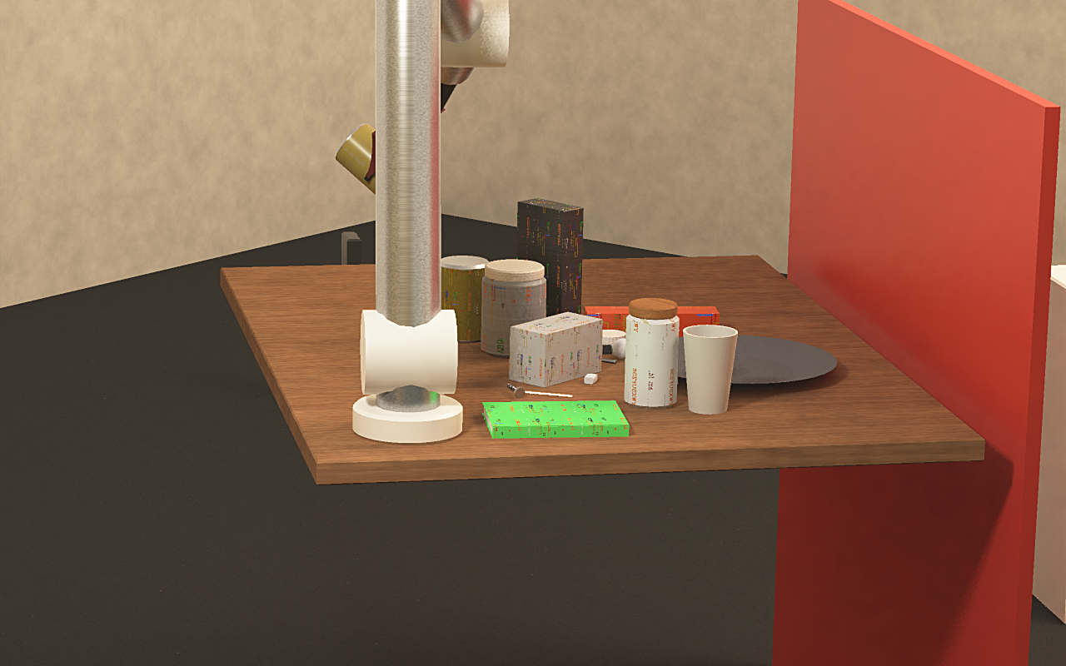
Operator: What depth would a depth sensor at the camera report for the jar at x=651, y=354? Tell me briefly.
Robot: The jar at x=651, y=354 sits about 4.23 meters away.
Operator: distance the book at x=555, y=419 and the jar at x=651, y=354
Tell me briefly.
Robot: I'd say 0.18 meters.
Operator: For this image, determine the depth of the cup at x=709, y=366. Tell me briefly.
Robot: 4.21 meters.
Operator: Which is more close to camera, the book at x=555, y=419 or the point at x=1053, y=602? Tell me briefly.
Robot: The nearer one is the book at x=555, y=419.
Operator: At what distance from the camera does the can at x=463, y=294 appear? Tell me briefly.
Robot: It's about 4.56 meters away.
